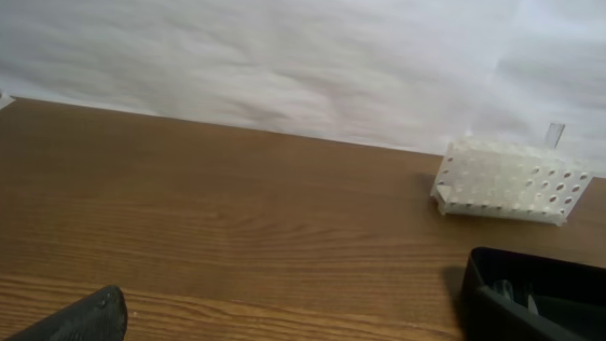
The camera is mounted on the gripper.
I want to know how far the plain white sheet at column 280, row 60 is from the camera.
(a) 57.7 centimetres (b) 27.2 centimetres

(a) 57.7 centimetres

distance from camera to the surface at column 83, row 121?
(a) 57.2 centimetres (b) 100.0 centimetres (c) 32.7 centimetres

(a) 57.2 centimetres

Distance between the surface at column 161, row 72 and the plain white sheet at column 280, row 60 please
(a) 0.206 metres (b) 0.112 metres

(a) 0.206 metres

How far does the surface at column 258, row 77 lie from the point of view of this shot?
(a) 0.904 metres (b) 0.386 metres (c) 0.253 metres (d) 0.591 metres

(d) 0.591 metres

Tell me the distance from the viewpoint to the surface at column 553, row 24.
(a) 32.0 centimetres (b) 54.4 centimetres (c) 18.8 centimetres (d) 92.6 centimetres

(b) 54.4 centimetres

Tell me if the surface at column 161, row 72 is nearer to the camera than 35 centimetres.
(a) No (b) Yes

(a) No

